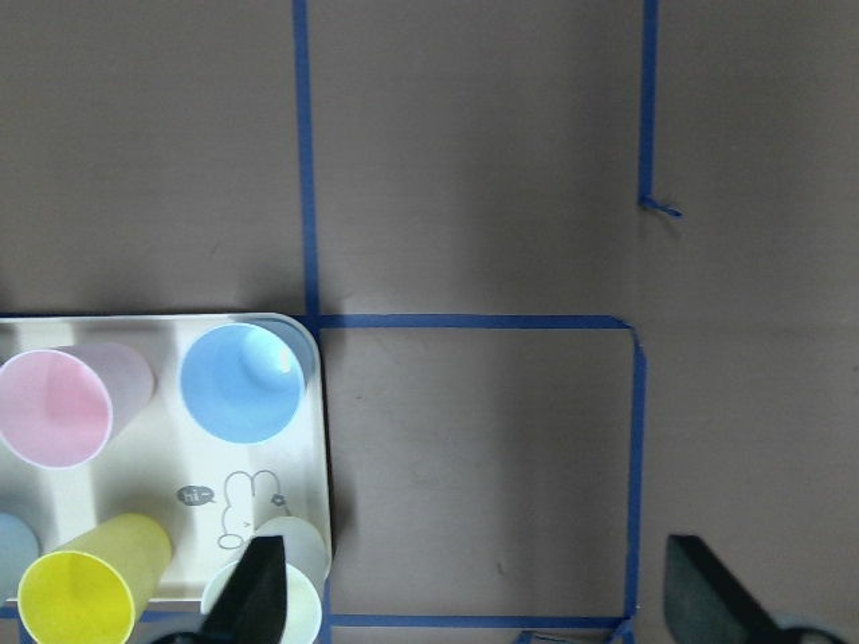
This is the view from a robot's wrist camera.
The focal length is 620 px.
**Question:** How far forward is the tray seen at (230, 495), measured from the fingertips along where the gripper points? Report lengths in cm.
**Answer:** approx. 30.5 centimeters

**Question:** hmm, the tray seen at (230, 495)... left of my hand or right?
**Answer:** left

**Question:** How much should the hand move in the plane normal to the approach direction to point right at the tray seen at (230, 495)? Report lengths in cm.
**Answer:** left: 17.0 centimeters and down: 10.9 centimeters

